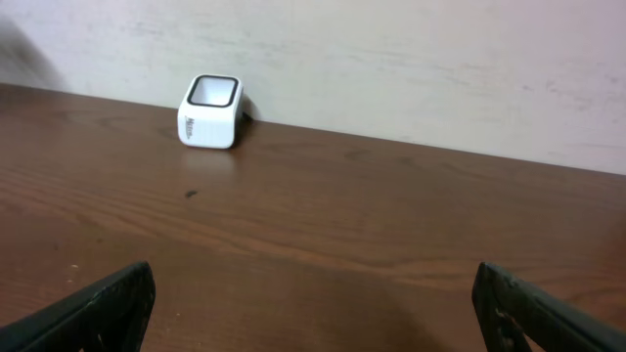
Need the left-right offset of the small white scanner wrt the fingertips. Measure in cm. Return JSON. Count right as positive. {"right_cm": -15.5}
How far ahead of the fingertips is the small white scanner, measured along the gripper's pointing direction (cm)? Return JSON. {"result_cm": 40.6}
